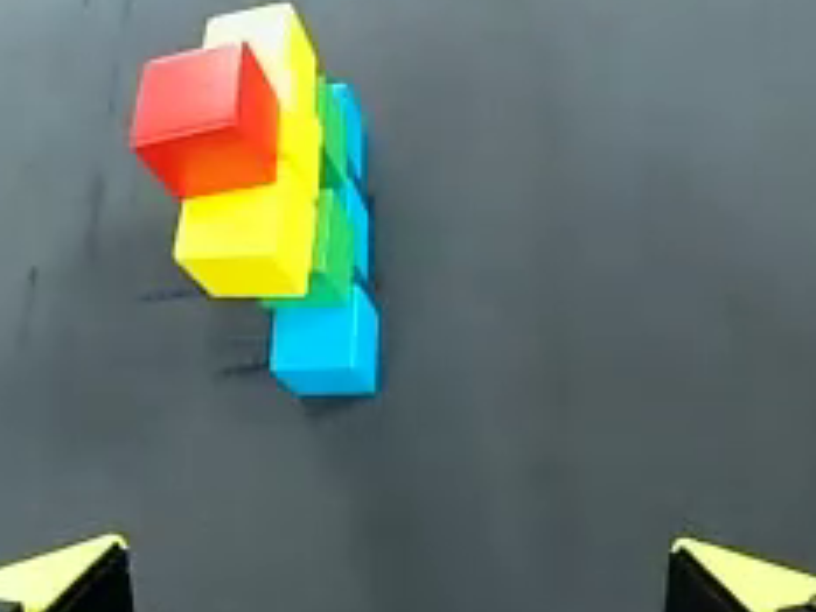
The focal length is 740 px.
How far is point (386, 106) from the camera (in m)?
0.315
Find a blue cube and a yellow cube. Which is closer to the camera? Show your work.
Blue cube: pixel (327, 344), depth ≈ 24.1 cm
Yellow cube: pixel (239, 239), depth ≈ 19.5 cm
Compare the depths: 19.5 < 24.1
Closer: yellow cube
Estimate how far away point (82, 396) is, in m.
0.286
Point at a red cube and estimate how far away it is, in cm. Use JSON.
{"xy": [208, 110], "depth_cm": 17.9}
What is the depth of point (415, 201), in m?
0.293
